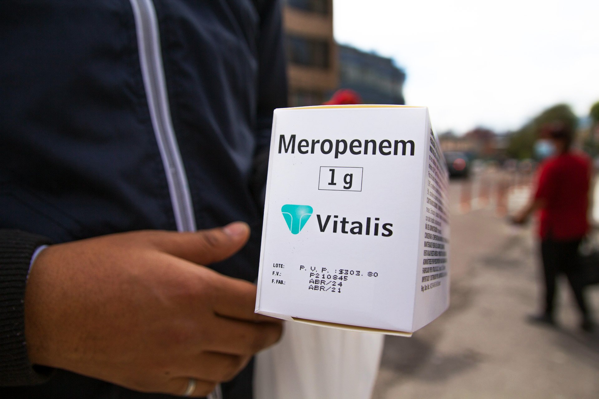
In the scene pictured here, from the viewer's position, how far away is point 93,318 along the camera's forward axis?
51cm

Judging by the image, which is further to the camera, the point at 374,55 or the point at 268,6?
the point at 374,55

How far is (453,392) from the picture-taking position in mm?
2033

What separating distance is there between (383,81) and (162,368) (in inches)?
139

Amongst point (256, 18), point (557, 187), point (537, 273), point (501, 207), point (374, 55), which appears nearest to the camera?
point (256, 18)

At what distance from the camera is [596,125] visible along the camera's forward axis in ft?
27.0

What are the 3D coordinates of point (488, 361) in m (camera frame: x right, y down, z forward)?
(1.21, 1.04, 2.36)

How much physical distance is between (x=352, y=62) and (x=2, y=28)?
1379cm

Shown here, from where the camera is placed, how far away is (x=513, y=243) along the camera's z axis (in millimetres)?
5605

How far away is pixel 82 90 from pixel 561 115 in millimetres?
39874

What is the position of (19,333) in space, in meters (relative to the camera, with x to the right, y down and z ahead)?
(-0.37, 0.18, 0.49)

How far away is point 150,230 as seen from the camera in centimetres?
58

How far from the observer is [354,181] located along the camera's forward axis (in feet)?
1.29

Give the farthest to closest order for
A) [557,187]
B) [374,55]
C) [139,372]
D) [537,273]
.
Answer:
[537,273]
[557,187]
[374,55]
[139,372]

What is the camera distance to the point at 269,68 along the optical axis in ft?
3.33

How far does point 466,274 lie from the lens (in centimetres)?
410

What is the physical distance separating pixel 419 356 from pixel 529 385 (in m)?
0.61

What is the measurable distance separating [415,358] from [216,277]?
2210 mm

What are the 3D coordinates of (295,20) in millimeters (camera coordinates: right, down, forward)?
(-123, -5658, 11578)

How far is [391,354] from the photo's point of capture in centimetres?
242

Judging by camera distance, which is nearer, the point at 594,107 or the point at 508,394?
the point at 508,394

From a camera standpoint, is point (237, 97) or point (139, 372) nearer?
point (139, 372)

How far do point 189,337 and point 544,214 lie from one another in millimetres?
3239
